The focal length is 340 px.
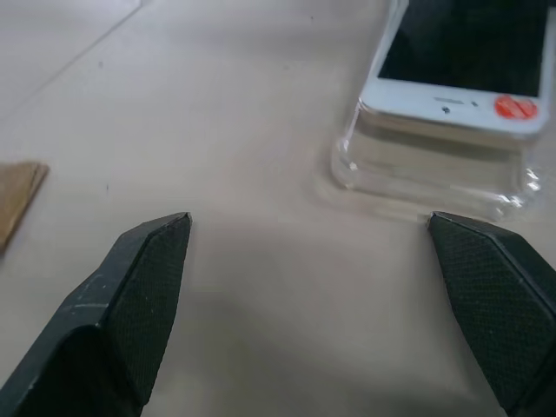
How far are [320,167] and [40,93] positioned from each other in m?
0.153

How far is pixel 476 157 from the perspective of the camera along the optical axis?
0.108 metres

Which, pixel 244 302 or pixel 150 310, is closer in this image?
pixel 150 310

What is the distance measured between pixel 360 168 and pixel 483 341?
0.060 m

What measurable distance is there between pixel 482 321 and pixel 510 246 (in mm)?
17

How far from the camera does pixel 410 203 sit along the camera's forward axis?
0.104 metres

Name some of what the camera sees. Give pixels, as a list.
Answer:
- clear plastic phone case [426, 179]

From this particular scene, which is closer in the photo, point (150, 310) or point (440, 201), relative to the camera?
point (150, 310)

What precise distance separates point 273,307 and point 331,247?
0.95 inches

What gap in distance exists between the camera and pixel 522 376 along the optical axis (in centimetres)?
6.2

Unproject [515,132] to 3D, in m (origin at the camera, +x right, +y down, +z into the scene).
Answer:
(0.069, -0.022, 0.098)

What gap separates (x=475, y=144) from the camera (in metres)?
0.107

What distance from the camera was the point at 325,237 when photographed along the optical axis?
0.102m

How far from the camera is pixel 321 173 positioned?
4.45 inches

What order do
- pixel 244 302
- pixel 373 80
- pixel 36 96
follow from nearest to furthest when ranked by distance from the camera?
pixel 244 302 < pixel 373 80 < pixel 36 96

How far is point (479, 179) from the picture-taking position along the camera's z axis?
10.4 cm

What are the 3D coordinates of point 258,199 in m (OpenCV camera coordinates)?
(-0.006, -0.003, 0.111)

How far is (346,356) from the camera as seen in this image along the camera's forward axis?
0.084 metres
